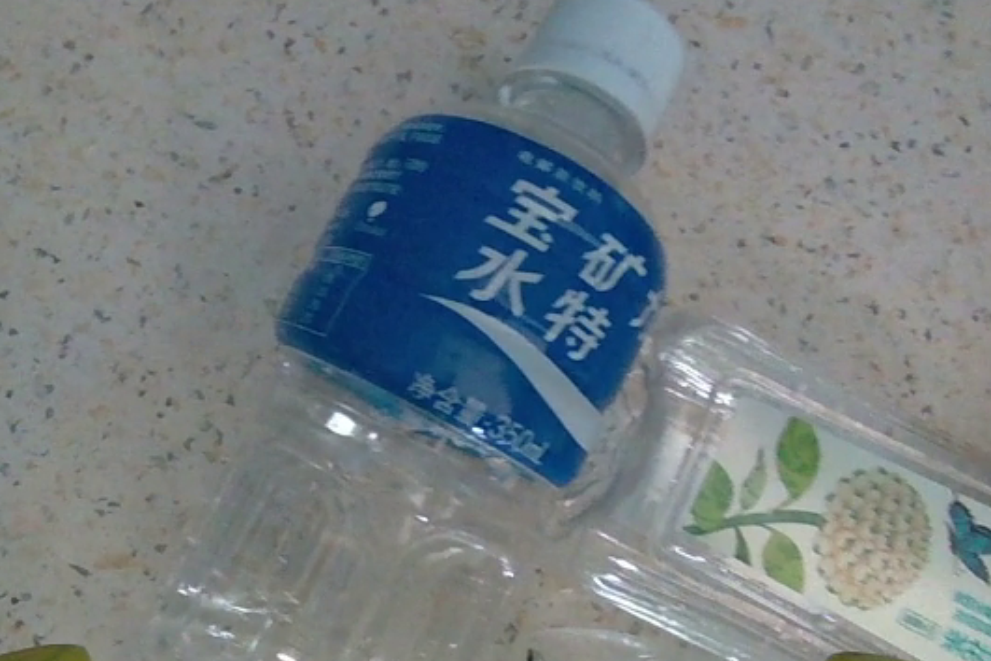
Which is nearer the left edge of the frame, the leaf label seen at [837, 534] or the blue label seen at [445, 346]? the blue label
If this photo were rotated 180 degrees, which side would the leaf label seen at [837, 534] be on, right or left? left
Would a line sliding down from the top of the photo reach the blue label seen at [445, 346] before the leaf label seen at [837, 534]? yes
